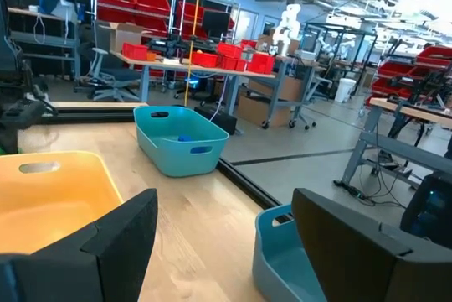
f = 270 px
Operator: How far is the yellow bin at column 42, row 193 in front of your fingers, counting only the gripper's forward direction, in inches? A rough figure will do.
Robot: 8 in
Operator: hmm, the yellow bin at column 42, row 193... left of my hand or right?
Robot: left
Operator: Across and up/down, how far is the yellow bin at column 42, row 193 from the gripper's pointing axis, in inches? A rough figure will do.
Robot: left 8 in, then down 4 in
